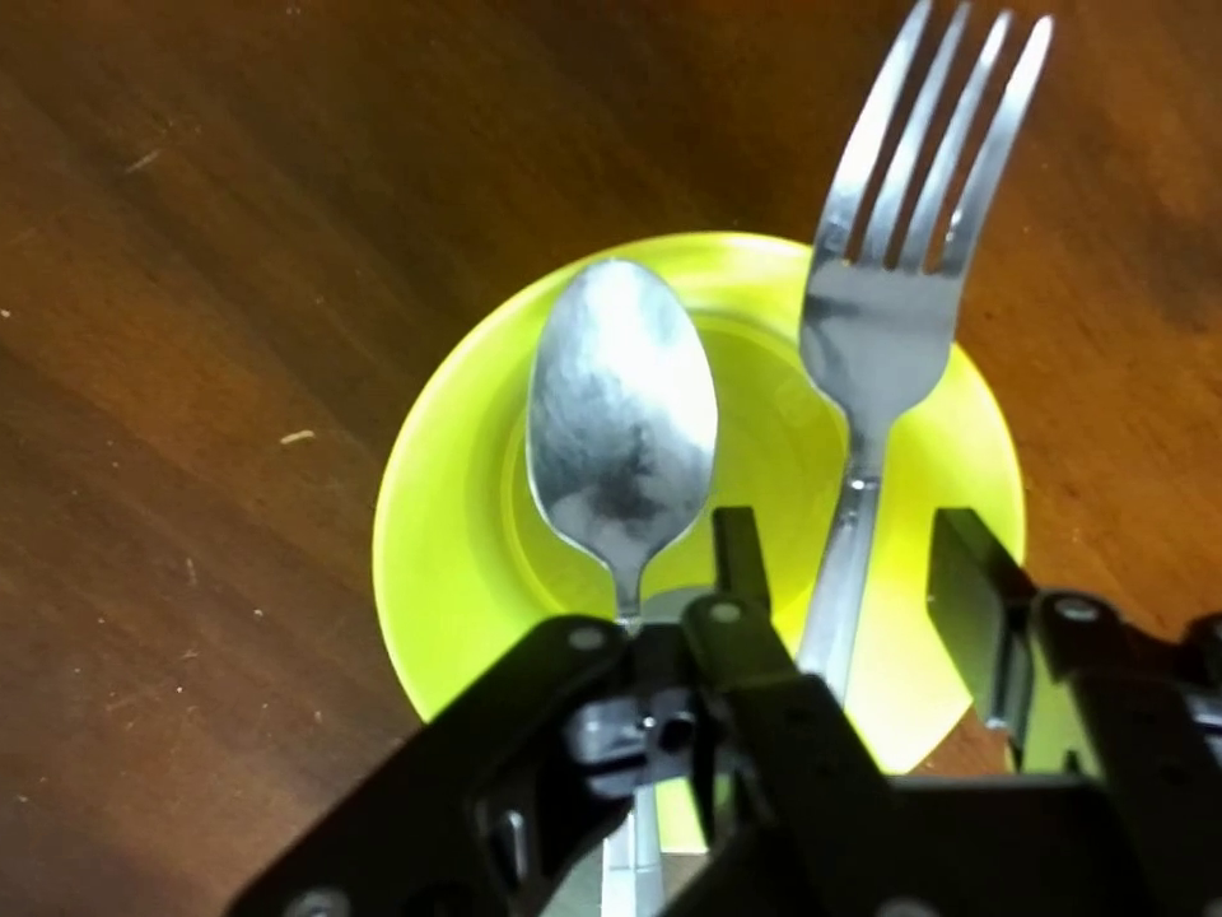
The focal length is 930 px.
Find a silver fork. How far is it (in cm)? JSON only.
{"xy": [880, 310], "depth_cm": 15.8}
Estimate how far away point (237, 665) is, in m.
0.215
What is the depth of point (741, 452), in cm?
21.2
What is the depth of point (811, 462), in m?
0.214
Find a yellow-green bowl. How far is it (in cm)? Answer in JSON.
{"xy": [477, 571], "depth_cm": 19.5}
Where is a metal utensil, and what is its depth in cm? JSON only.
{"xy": [625, 405], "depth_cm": 16.0}
